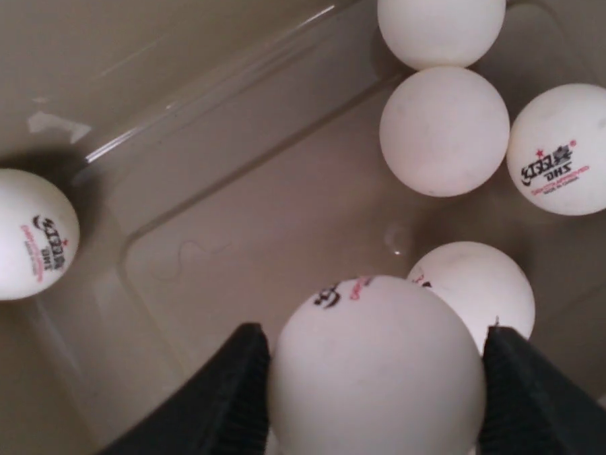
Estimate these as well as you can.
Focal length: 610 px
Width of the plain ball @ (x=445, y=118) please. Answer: About 3.8 centimeters, judging by the image.
